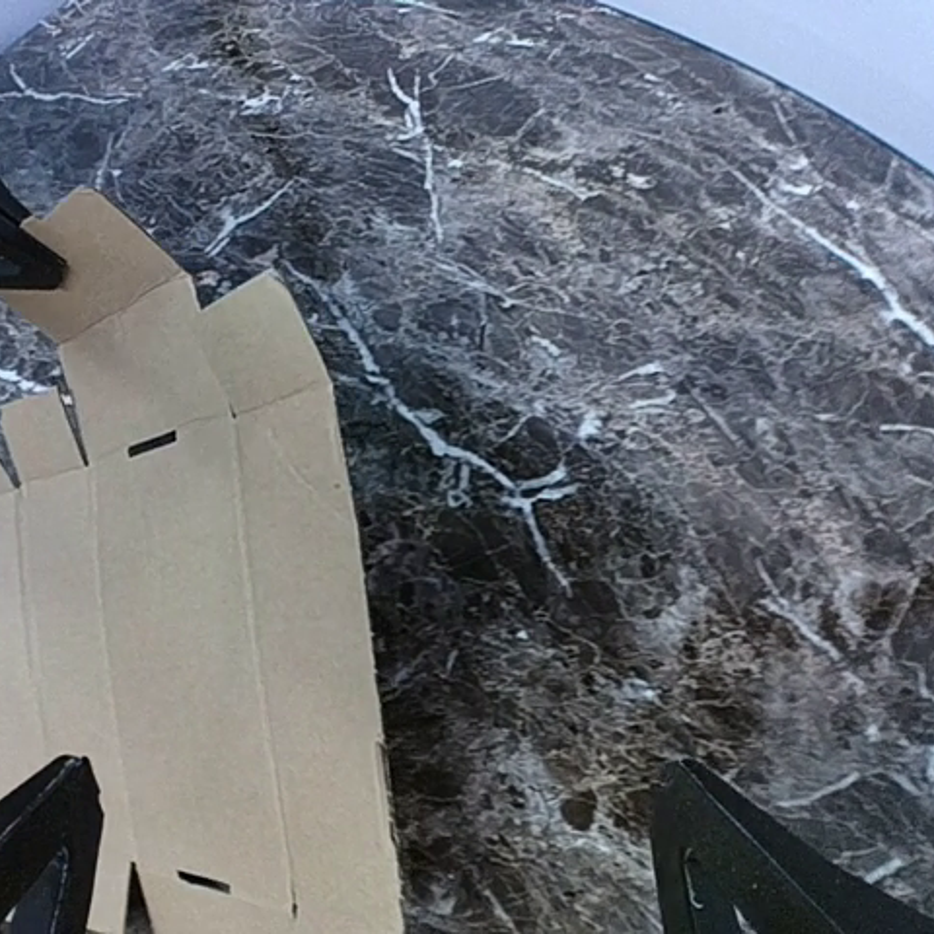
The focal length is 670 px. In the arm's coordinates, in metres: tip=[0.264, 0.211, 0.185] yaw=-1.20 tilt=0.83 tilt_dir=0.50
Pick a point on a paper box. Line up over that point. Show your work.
Paper box: at (143, 608)
Going straight down, the gripper lands at: (445, 752)
Error right in the image ≈ -0.117 m
Error up in the image ≈ 0.056 m
Image right, in the arm's axes = (cos(yaw), sin(yaw)) = (cos(-1.20), sin(-1.20)) = (0.362, -0.932)
Image up, in the arm's axes = (-sin(yaw), cos(yaw)) = (0.932, 0.362)
Move = error right · image right + error up · image up = -0.117 · (0.362, -0.932) + 0.056 · (0.932, 0.362) = (0.010, 0.129) m
Target = tip + move = (0.264, 0.211) + (0.010, 0.129) = (0.274, 0.340) m
Distance to move = √(0.010² + 0.129²) = 0.129 m
Lined up already (within 0.02 m)? 0.129 ≥ 0.02, so no
